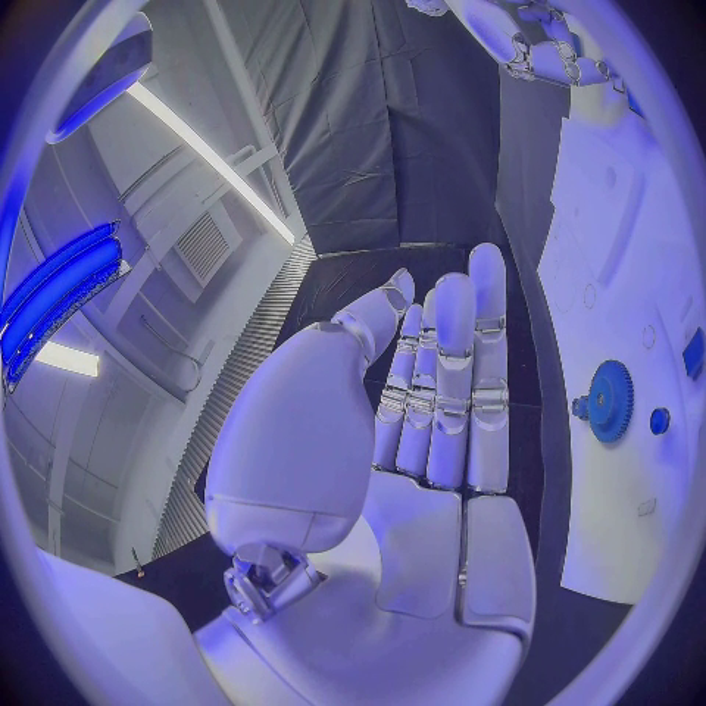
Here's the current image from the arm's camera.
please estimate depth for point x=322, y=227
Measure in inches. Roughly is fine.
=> 54 inches
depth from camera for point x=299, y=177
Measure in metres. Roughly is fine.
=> 1.12 metres
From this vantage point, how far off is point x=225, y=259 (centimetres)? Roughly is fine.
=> 158 centimetres
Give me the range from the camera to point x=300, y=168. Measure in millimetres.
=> 1075 millimetres
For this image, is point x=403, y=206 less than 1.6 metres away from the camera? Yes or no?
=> yes
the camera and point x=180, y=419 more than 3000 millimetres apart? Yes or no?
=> no
